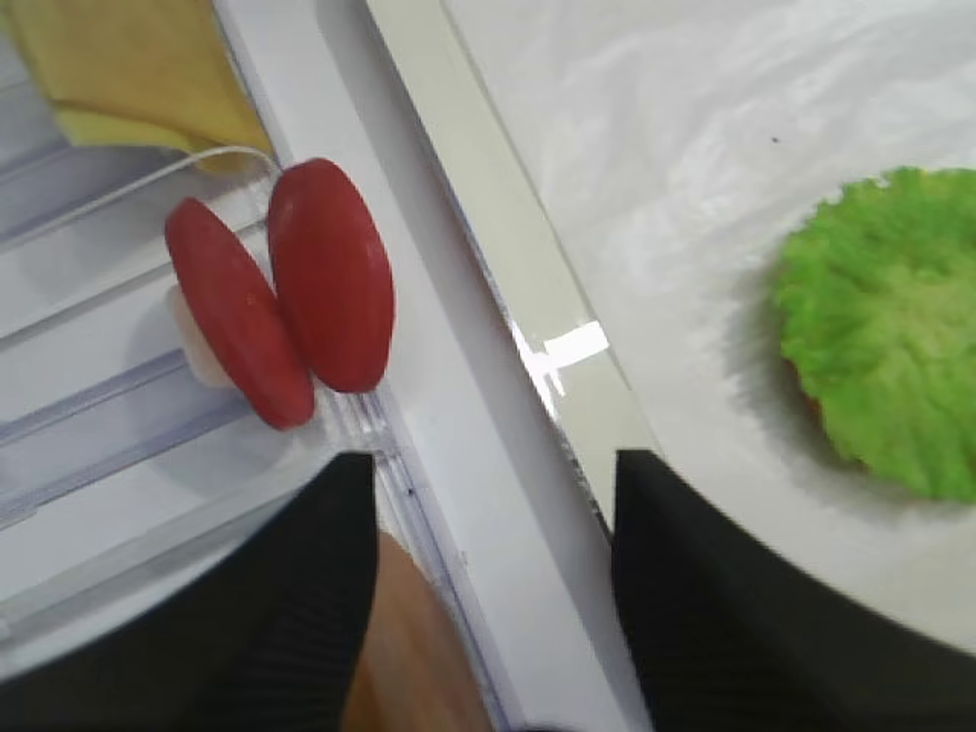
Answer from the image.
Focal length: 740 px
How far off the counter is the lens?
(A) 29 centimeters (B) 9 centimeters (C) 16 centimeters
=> A
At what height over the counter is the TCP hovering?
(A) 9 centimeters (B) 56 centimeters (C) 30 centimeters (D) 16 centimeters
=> D
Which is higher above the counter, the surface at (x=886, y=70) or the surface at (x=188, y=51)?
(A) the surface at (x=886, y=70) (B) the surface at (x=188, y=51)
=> B
